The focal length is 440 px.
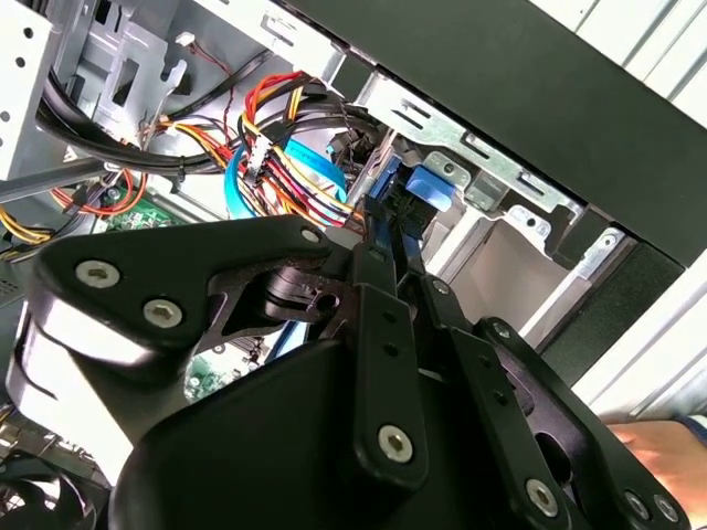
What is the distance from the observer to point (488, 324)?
0.397 feet

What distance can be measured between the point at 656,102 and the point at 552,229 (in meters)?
0.05

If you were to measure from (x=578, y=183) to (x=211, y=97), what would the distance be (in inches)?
9.74

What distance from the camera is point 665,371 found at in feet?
1.16

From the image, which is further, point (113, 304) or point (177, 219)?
point (177, 219)

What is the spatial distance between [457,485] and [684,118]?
128 millimetres

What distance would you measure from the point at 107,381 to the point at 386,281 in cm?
6.7

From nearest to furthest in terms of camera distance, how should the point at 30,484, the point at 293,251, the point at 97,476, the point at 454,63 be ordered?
the point at 293,251 < the point at 454,63 < the point at 30,484 < the point at 97,476

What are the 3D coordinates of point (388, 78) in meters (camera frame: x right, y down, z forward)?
(0.011, -0.057, 0.134)

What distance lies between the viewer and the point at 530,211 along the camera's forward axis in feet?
0.51

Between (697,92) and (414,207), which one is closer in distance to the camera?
(414,207)

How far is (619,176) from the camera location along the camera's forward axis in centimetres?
13.6

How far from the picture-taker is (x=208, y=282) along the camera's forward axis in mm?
81

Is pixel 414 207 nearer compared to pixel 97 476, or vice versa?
pixel 414 207

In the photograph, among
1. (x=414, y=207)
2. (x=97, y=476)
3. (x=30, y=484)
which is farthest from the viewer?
(x=97, y=476)

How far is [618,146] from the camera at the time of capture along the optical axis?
0.13 metres

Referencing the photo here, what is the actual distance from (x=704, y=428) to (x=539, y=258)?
0.30 m

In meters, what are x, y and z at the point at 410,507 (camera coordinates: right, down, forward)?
(0.009, 0.036, 0.064)

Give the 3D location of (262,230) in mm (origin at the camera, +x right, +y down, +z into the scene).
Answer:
(-21, -8, 104)

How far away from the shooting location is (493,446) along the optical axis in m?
0.07

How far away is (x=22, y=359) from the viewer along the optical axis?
0.07m

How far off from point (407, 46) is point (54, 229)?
11.97 inches

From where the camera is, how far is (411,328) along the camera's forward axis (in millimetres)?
93
